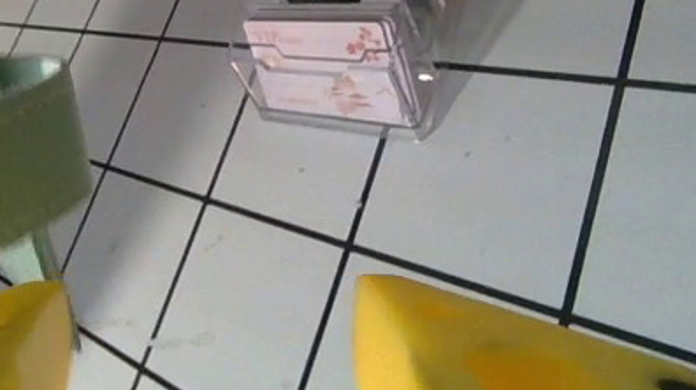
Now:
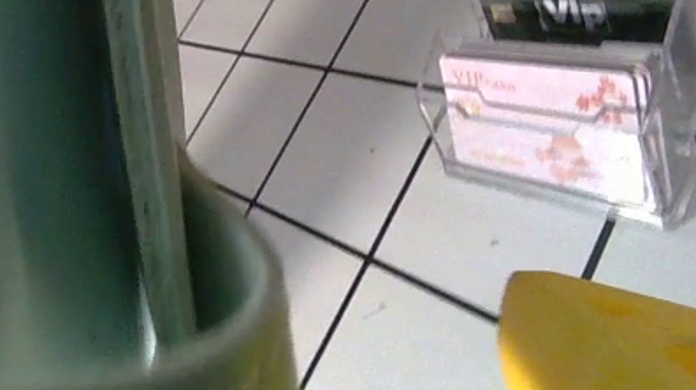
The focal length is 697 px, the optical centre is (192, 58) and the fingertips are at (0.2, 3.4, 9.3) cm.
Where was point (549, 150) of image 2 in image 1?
[333, 89]
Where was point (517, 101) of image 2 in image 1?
[305, 52]
